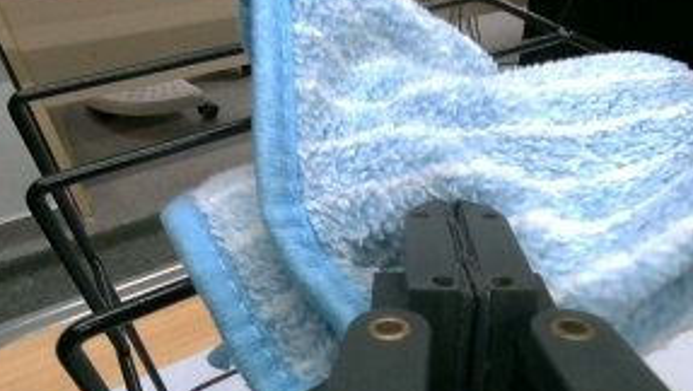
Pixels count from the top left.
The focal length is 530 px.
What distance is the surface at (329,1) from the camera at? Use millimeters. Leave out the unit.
100
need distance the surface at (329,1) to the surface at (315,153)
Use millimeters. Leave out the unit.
29
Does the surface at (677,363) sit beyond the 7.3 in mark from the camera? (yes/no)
yes
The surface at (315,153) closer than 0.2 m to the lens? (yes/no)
yes
